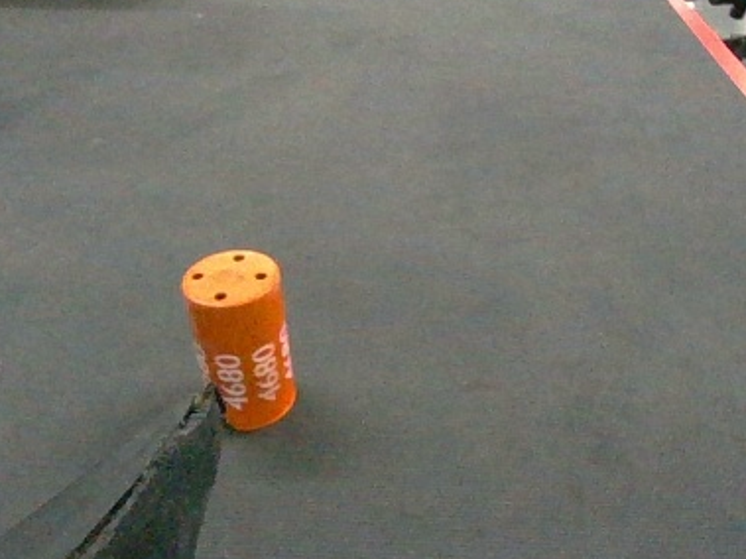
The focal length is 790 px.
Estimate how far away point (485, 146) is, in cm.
70.6
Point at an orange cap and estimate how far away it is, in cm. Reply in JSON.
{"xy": [233, 290], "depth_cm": 36.4}
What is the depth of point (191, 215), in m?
0.582
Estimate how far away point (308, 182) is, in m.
0.637
